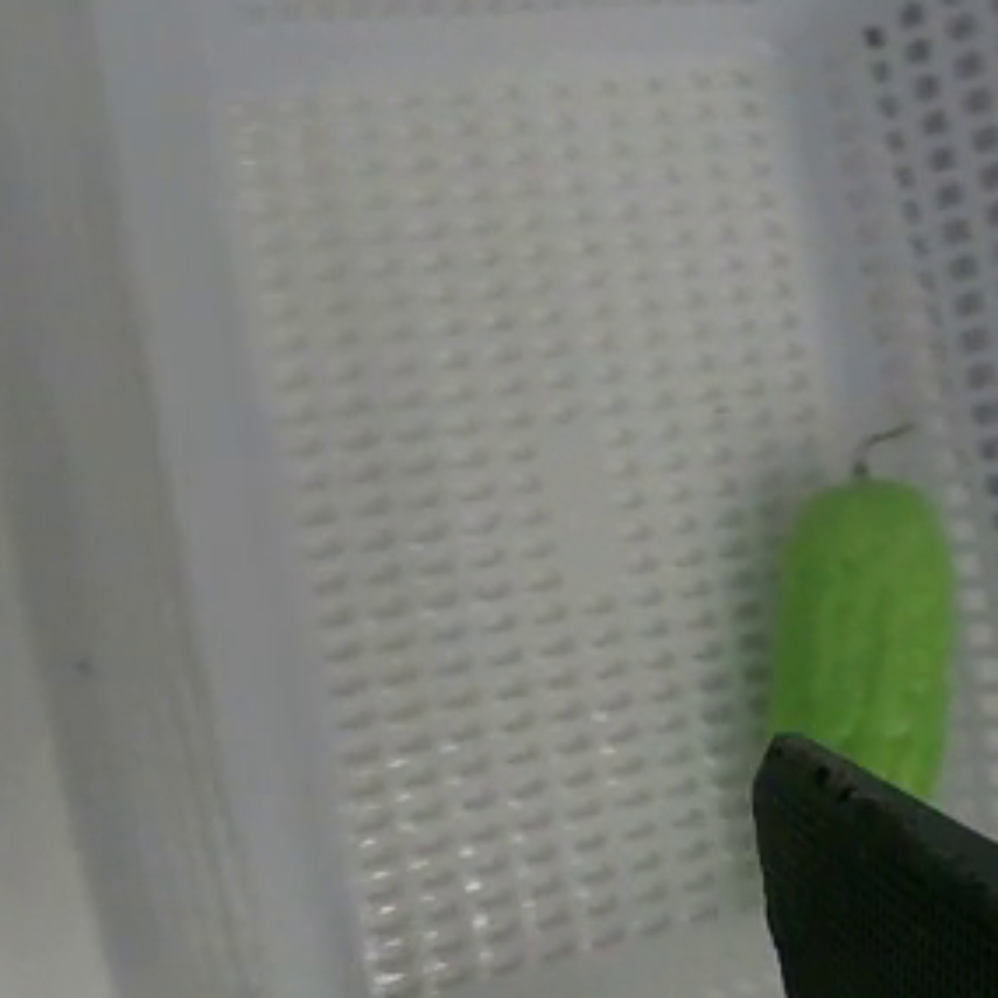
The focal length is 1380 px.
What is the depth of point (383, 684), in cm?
37.2
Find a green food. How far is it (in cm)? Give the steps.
Location: (866, 597)
Edge pixels: (780, 626), (954, 643)
Size in pixels = √((954 − 780)² + (643 − 626)²) = 175 px
True size ≈ 4.6 cm
Depth = focal length × true size ÷ size in pixels = 1380 × 4.6 ÷ 175 = 36.3 cm
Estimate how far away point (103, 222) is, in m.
0.359
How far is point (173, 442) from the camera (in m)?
0.271
